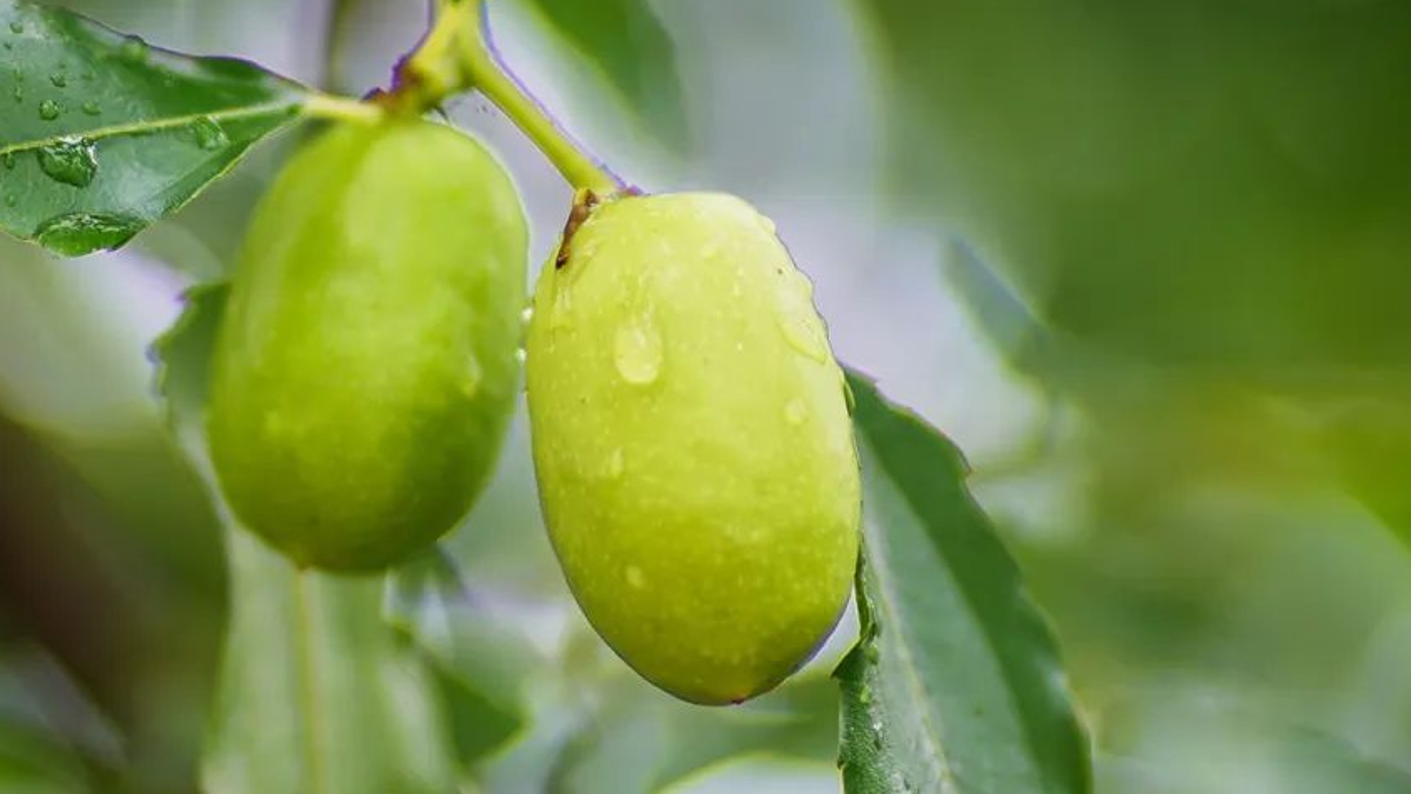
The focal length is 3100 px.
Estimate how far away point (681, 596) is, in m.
0.177
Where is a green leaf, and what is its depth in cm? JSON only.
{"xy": [32, 120], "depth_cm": 18.6}
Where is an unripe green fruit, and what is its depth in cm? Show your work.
Location: (691, 442)
Endpoints: (647, 197), (738, 698)
Size in pixels = sqrt((738 - 647)^2 + (698 - 197)^2) = 509 px
Real size: about 2.9 cm
Depth = focal length * real size / size in pixels = 3100 * 2.9 / 509 = 17.7 cm
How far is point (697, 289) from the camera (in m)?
0.179
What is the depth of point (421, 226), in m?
0.193
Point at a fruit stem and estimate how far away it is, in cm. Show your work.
Location: (532, 120)
Endpoints: (462, 45), (609, 195)
Size in pixels = sqrt((609 - 462)^2 + (195 - 45)^2) = 210 px
Real size: about 1.3 cm
Depth = focal length * real size / size in pixels = 3100 * 1.3 / 210 = 19.2 cm
